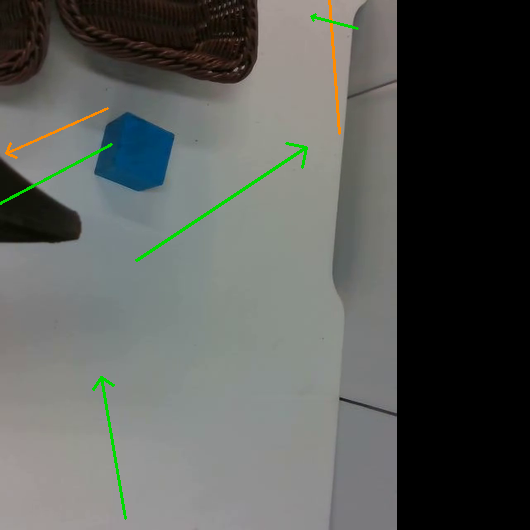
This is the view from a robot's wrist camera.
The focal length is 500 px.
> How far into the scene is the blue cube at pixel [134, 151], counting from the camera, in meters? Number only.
0.435
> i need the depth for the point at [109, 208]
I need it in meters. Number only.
0.475
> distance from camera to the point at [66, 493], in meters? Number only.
0.454
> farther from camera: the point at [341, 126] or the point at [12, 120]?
point at [341, 126]
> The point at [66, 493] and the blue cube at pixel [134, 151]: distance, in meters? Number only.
0.308
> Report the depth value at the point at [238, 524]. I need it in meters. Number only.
0.557
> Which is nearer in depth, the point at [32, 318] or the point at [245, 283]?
point at [32, 318]
